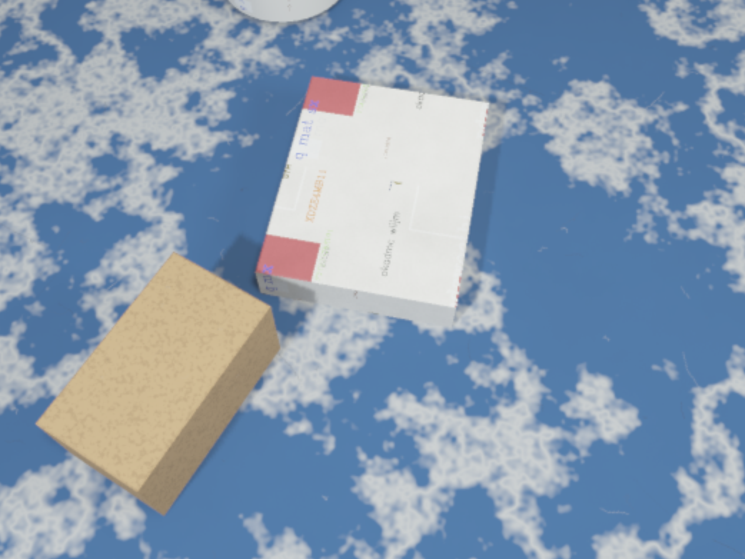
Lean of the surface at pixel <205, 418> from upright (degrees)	0
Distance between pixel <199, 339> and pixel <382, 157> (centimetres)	12.8
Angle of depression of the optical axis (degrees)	63
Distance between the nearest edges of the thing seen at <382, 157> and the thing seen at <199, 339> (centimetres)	1.8
